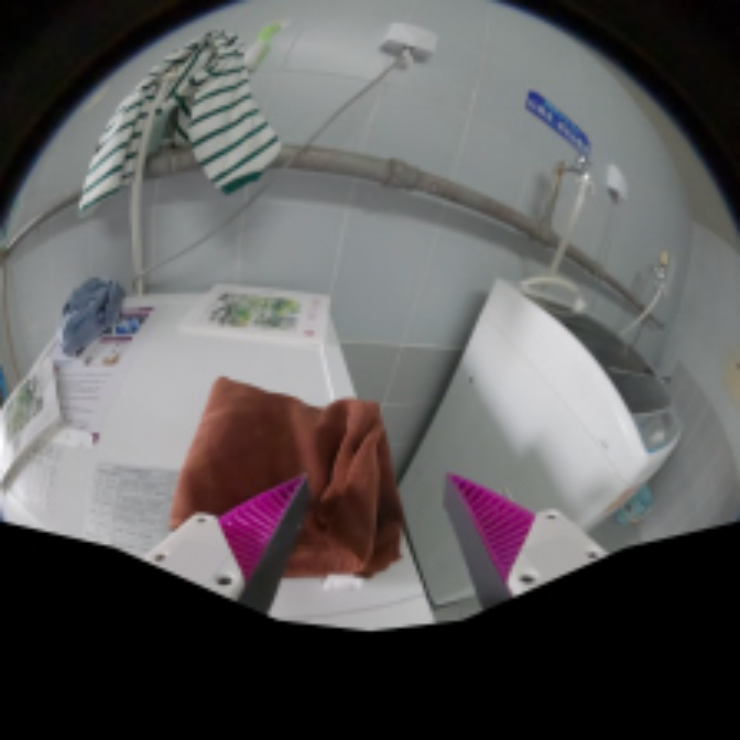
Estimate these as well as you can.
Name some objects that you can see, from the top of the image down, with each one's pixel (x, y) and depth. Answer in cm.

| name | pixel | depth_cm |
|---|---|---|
| grey pipe | [391, 173] | 39.4 |
| white washing machine | [540, 407] | 44.0 |
| brown towel | [249, 441] | 21.0 |

